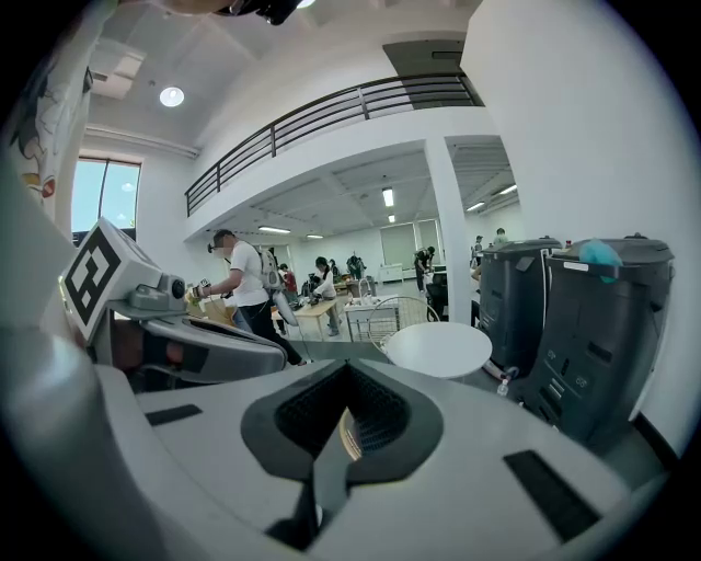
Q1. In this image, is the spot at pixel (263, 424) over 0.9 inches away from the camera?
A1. yes

